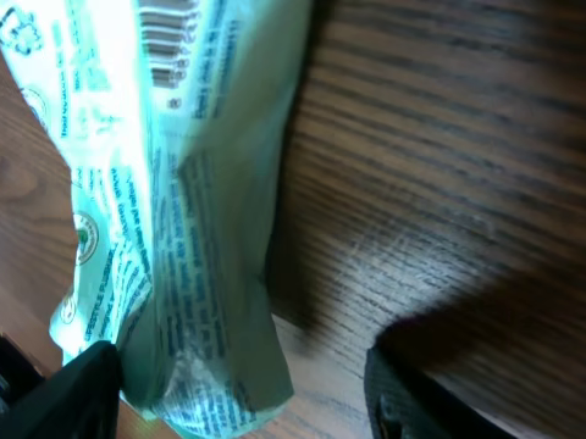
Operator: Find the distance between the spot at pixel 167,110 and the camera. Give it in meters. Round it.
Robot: Depth: 0.07 m.
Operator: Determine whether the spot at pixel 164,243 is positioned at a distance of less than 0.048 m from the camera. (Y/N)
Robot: N.
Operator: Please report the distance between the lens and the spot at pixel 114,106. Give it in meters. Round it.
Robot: Roughly 0.08 m from the viewpoint.
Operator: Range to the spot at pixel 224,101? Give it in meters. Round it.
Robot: Roughly 0.07 m.
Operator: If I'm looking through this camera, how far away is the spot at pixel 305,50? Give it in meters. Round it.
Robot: Estimated at 0.08 m.
